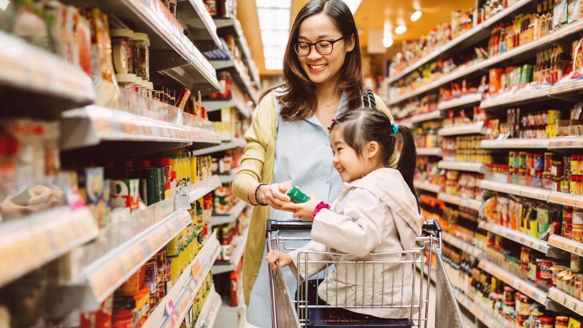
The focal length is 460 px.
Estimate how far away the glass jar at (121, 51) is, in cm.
127.0
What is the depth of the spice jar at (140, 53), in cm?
139.5
